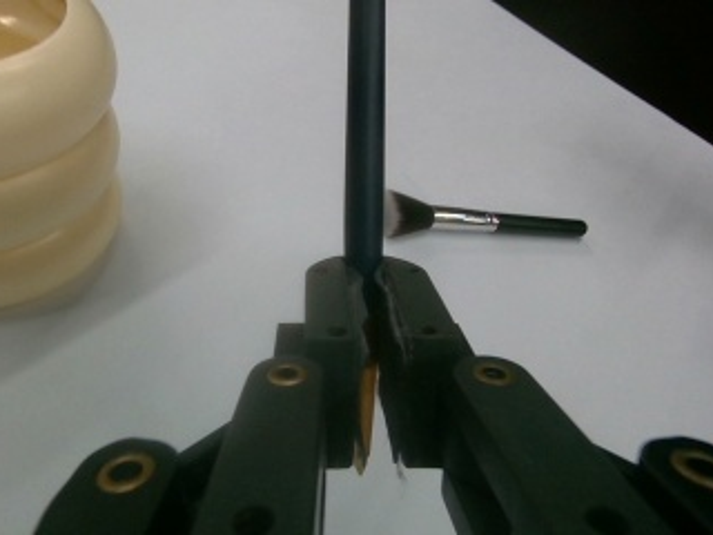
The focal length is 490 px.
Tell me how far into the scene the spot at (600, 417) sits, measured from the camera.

~0.247 m

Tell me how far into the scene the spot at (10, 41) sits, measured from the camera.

~0.172 m

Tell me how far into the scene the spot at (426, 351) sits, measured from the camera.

~0.077 m

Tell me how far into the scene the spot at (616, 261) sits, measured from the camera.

~0.331 m

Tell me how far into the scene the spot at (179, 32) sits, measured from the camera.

~0.323 m

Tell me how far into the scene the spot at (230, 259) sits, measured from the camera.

~0.227 m

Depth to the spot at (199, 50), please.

~0.318 m

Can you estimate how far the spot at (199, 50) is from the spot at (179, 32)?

~0.023 m

